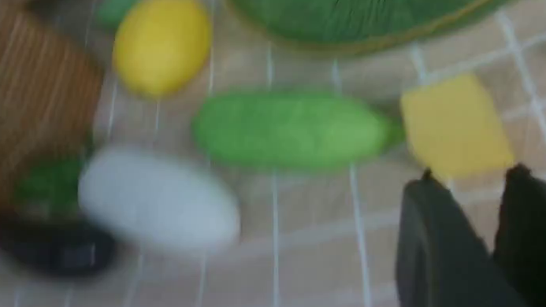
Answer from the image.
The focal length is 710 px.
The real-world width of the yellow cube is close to 4.3 cm.
